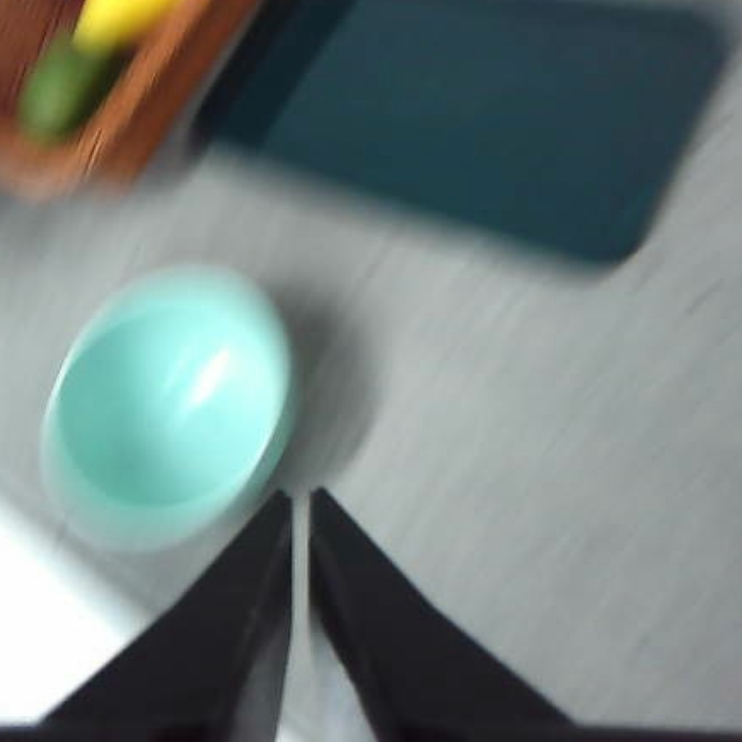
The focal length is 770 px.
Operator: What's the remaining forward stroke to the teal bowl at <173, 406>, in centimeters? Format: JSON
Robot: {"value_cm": 25.6}
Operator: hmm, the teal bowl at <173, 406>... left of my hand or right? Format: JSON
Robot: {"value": "left"}
